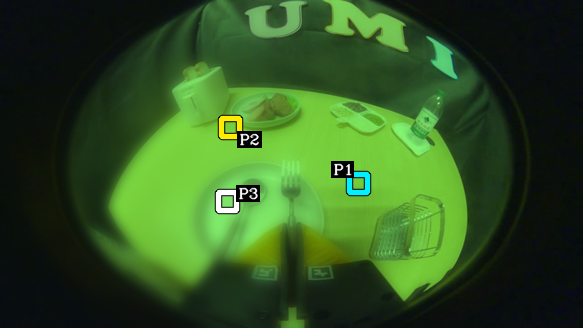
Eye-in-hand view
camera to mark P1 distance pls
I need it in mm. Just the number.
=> 294
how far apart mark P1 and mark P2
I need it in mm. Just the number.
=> 381
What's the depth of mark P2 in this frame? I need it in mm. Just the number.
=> 397
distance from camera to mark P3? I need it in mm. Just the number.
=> 254
